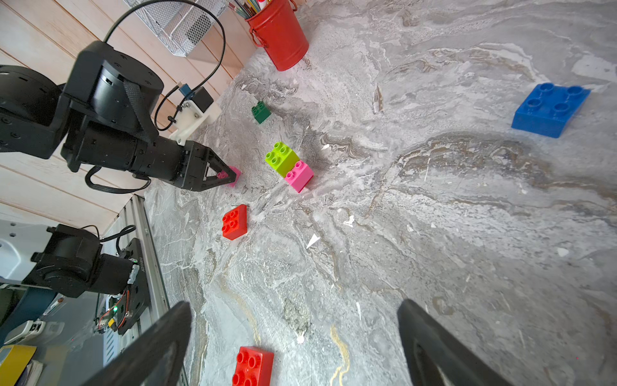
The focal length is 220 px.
Q: If a sideways scanning beam hits the pink brick near 300,174 after the blue brick near 543,115, is it travelling toward the left or right?
A. left
B. right
A: A.
Q: If your gaze crosses the photo side to side and lands on the pink brick near 300,174 later than the blue brick near 543,115, which edge is it heading toward, left or right?
A. left
B. right
A: A.
Q: If a printer prints this photo starting from its bottom edge, which of the blue brick near 543,115 or the pink brick near 300,174 gets printed first?
A. the pink brick
B. the blue brick
A: A.
